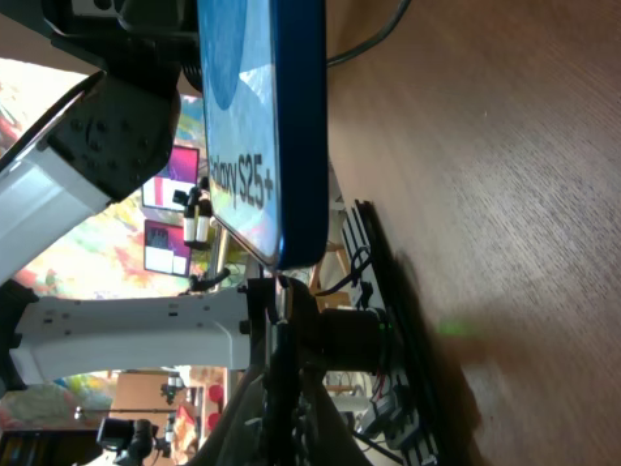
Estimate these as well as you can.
delta depth the spot at (175,252) vs the spot at (422,28)?
Options: 243 cm | 435 cm
243 cm
Of the two, the spot at (136,229) and the spot at (431,247), which one is farther back?
Options: the spot at (136,229) | the spot at (431,247)
the spot at (136,229)
In this photo, does the spot at (167,199) lie less than 400 cm from the point the shot was taken from?
Options: No | Yes
Yes
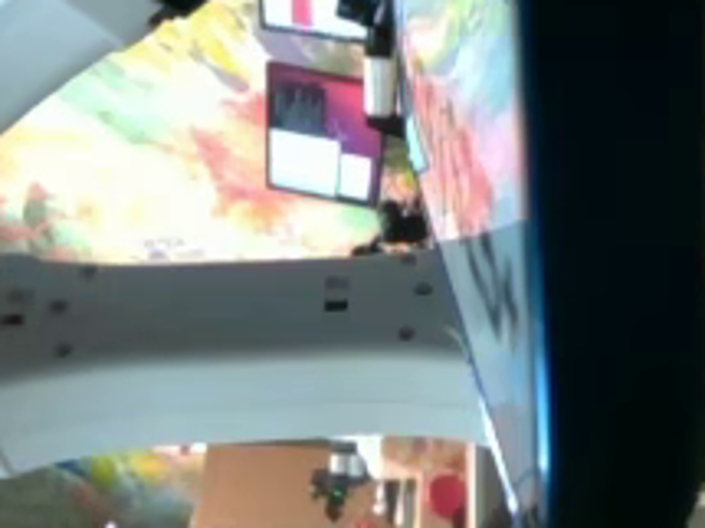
delta depth the spot at (211,172) vs the spot at (244,359)?
Options: 312 cm | 479 cm
312 cm
Of the two, the spot at (368,182) and the spot at (260,270), which one is farther back?
Options: the spot at (260,270) | the spot at (368,182)
the spot at (368,182)
In this photo, does the spot at (283,473) lie less than 200 cm from the point the shot was taken from?
Options: No | Yes
No
